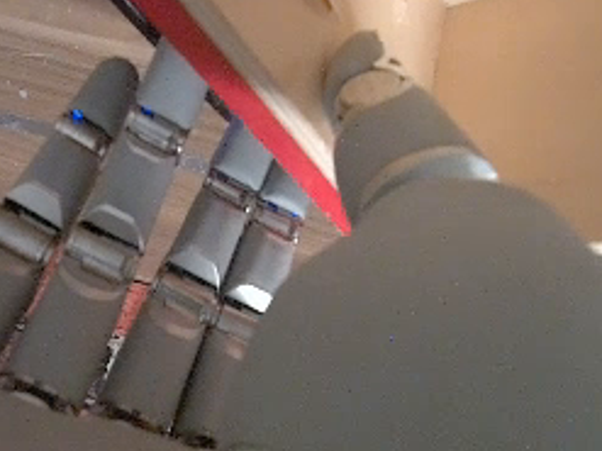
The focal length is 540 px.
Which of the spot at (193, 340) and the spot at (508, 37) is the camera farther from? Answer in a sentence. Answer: Of the spot at (193, 340) and the spot at (508, 37), the more remote from the camera is the spot at (508, 37).
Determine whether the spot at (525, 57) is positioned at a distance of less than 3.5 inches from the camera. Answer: No
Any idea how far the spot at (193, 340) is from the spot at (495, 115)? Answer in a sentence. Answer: The spot at (193, 340) and the spot at (495, 115) sit about 4.4 inches from each other.
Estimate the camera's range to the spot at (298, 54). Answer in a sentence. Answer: The distance between the lens and the spot at (298, 54) is 4.4 inches.
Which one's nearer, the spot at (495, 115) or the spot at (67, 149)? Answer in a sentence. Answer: Of the spot at (495, 115) and the spot at (67, 149), the camera is closer to the spot at (67, 149).
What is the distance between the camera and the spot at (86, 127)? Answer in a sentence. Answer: In this image, the depth of the spot at (86, 127) is roughly 4.4 inches.
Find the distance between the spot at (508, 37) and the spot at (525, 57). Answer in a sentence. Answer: As the crow flies, the spot at (508, 37) to the spot at (525, 57) is 0.4 inches.
